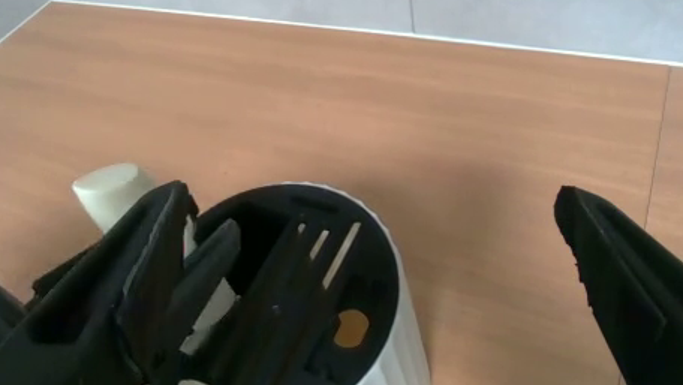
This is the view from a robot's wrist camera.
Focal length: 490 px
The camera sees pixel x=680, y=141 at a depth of 0.517m.
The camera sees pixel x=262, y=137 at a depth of 0.666m.
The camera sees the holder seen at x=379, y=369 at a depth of 0.235m.
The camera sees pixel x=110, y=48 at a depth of 0.865m.
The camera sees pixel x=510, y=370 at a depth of 0.402m.
